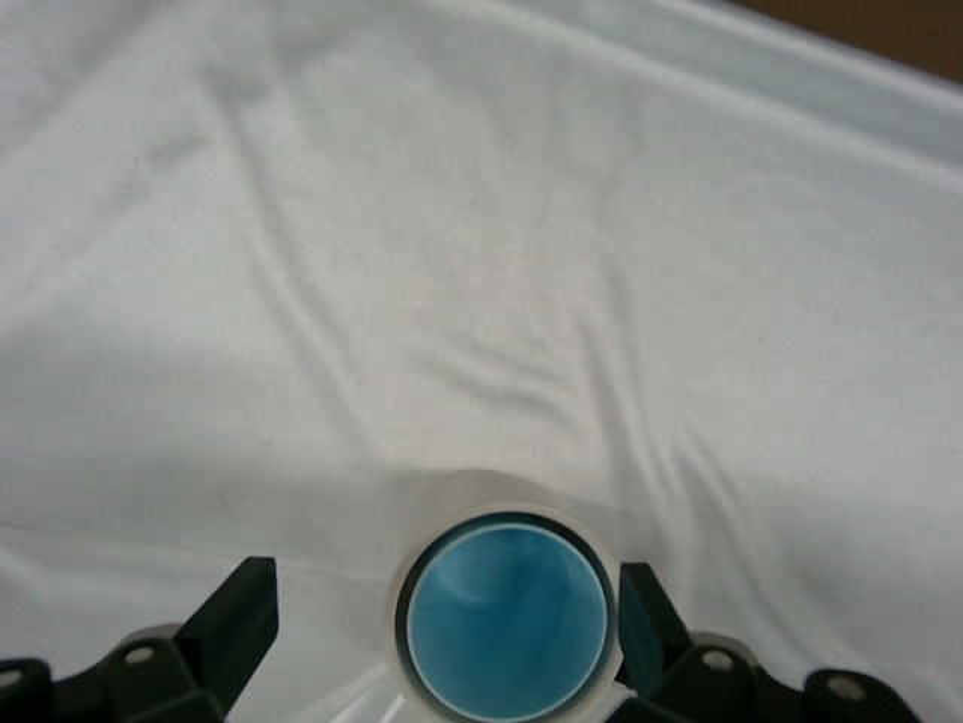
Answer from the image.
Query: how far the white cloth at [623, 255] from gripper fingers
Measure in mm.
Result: 208 mm
